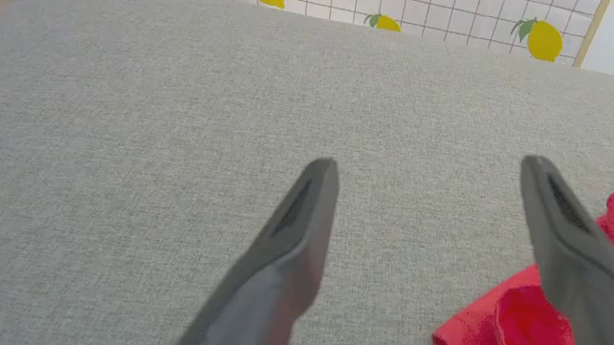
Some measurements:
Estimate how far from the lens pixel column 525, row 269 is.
20.7 cm.
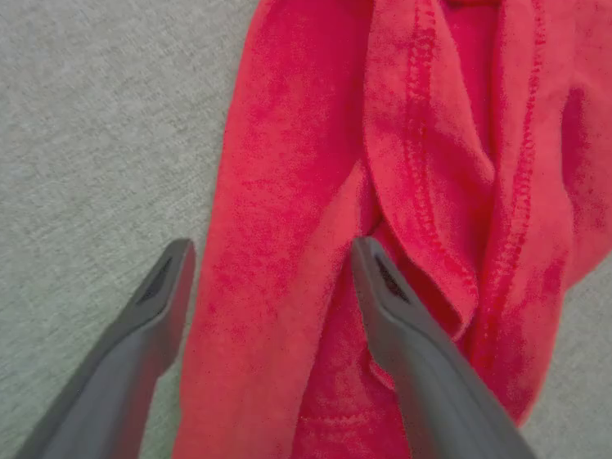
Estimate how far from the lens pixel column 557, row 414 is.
13.5 cm.
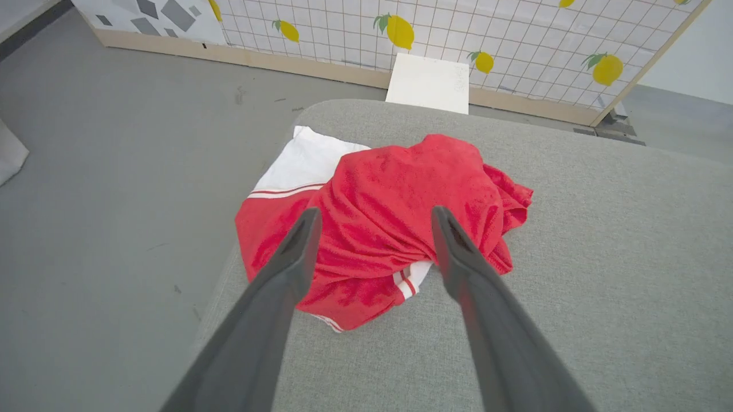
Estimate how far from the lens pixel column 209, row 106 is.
90.2 cm.
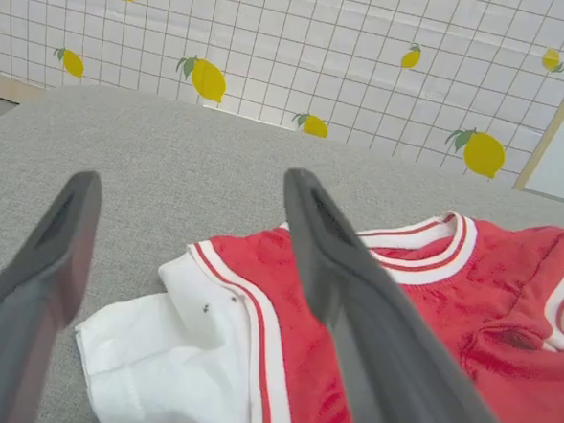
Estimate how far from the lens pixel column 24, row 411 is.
6.4 cm.
